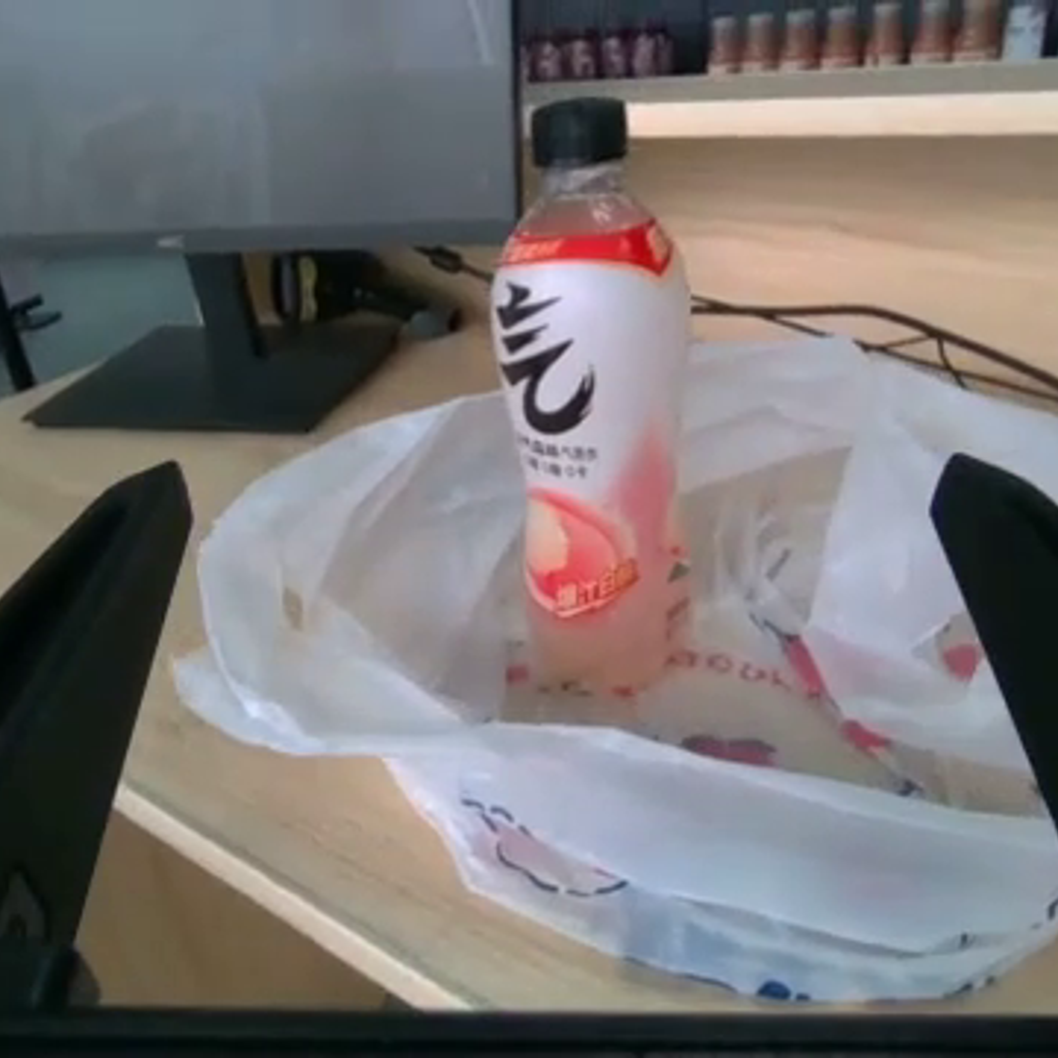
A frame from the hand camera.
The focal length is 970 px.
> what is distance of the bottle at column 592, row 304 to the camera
30 cm or so.
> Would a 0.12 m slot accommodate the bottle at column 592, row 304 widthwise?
yes
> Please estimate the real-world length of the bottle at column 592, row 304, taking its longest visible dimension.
Approximately 21 cm.
